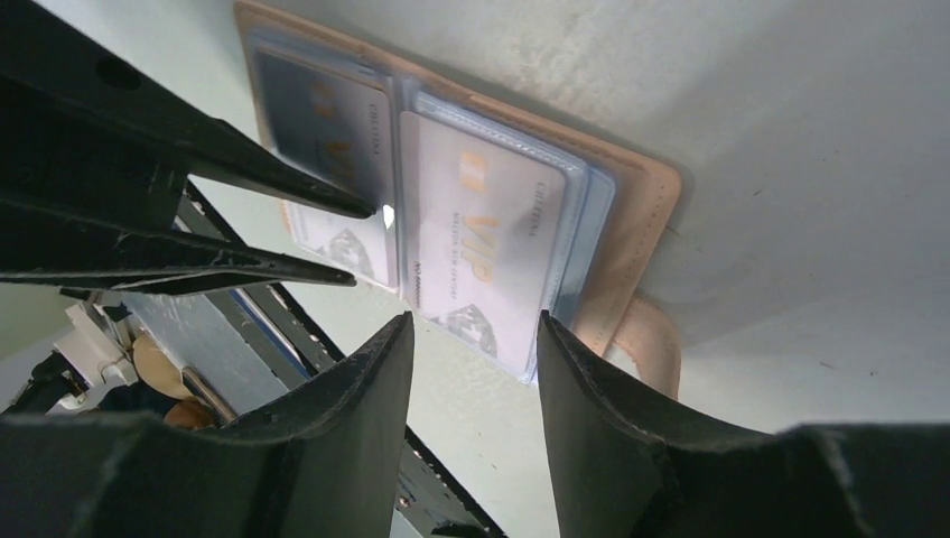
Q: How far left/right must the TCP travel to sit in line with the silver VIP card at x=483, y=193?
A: 3 millimeters to the right.
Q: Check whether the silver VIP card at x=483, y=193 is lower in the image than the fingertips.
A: No.
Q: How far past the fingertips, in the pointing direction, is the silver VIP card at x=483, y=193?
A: Approx. 23 millimeters.
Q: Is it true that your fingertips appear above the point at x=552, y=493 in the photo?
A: Yes.
